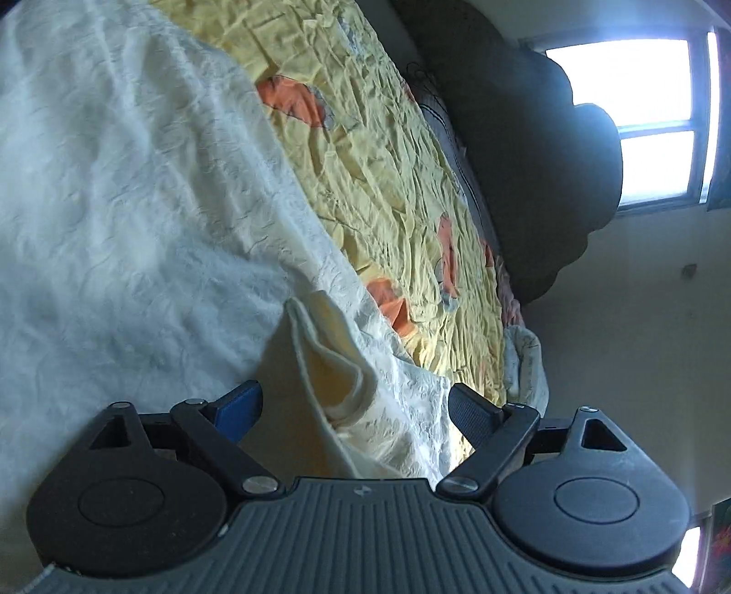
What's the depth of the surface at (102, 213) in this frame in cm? Estimated at 8.9cm.
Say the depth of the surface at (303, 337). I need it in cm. Estimated at 15.1cm.
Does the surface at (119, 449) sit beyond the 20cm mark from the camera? nope
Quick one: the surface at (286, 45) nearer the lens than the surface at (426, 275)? yep
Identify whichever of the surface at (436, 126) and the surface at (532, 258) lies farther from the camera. The surface at (532, 258) lies farther out.
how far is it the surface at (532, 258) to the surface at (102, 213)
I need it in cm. Roughly 212.7cm.
